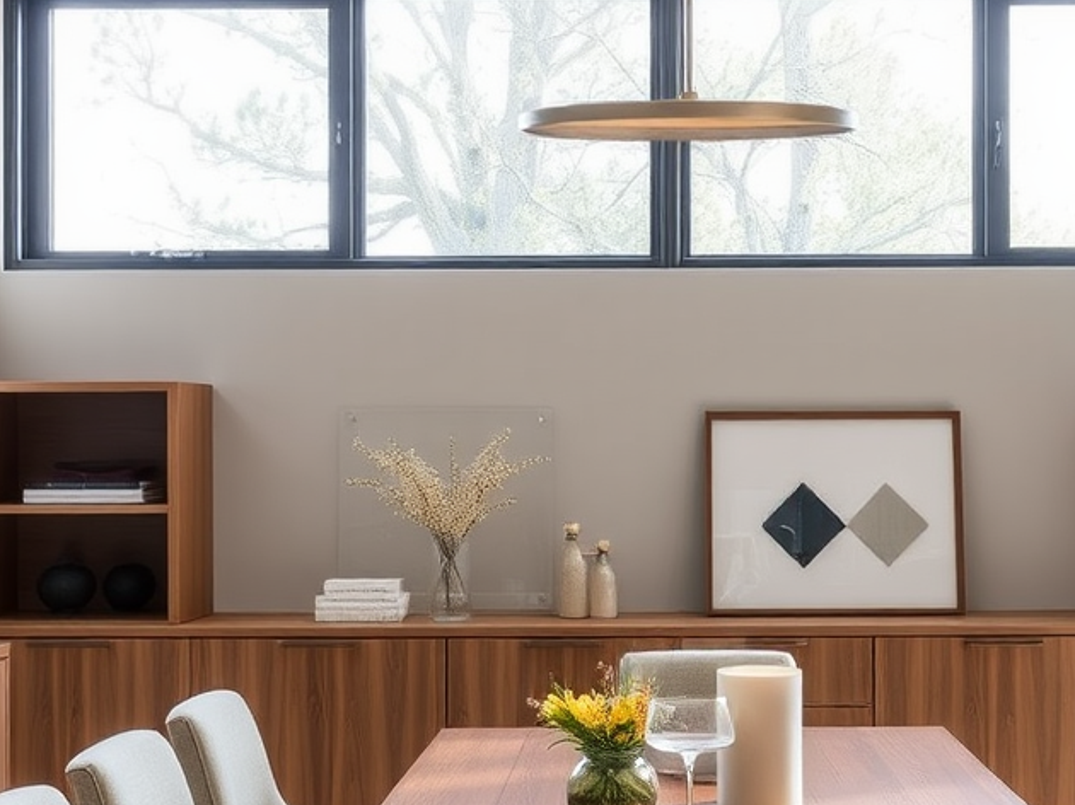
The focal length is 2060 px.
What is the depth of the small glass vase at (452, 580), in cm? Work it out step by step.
Edge pixels: (450, 538), (450, 621)
Physical size ≈ 24.1 cm
Apparent size = 621 - 538 = 83 px
Depth = focal length × physical size / apparent size = 2060 × 24.1 / 83 = 598.1 cm
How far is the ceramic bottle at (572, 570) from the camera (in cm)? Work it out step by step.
Edge pixels: (572, 521), (572, 618)
Physical size ≈ 27.6 cm
Apparent size = 618 - 521 = 97 px
Depth = focal length × physical size / apparent size = 2060 × 27.6 / 97 = 586.1 cm
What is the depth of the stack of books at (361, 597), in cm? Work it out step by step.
Edge pixels: (314, 600), (409, 600)
Physical size ≈ 26.6 cm
Apparent size = 409 - 314 = 95 px
Depth = focal length × physical size / apparent size = 2060 × 26.6 / 95 = 576.8 cm
